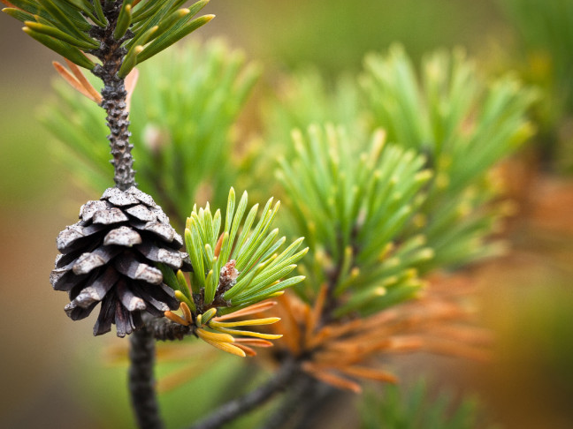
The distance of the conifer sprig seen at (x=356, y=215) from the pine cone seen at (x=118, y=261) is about nine centimetres.
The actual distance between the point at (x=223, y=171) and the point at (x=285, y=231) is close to four centimetres.
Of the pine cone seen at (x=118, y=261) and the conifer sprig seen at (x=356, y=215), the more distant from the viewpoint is the conifer sprig.
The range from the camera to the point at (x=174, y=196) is thirty centimetres.
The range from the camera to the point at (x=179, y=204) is thirty centimetres.
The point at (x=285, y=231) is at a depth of twenty-eight centimetres.
